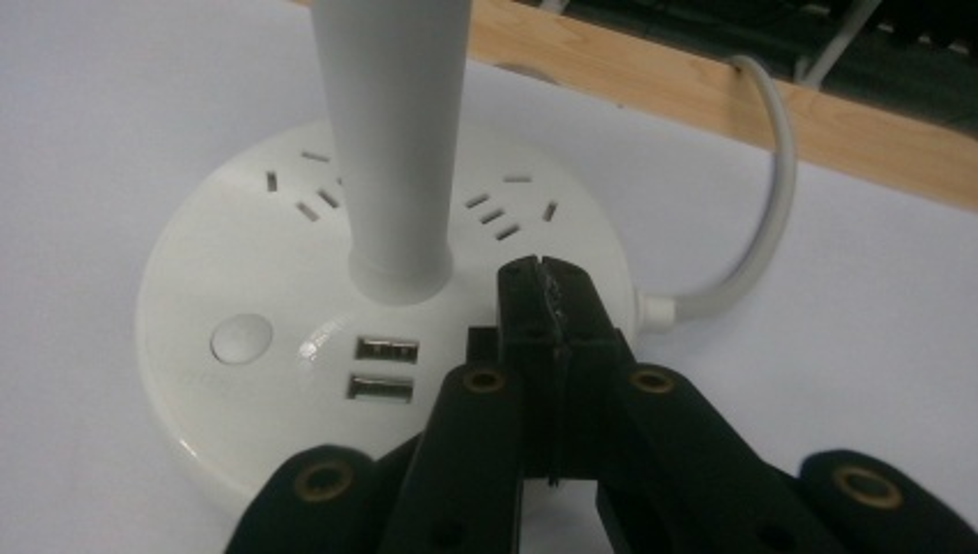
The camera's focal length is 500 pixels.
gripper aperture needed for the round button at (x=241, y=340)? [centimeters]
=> That'd be about 1.2 cm.
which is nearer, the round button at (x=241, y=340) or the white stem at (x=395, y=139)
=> The white stem, I think.
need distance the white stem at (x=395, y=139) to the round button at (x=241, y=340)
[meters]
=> It's about 0.057 m.
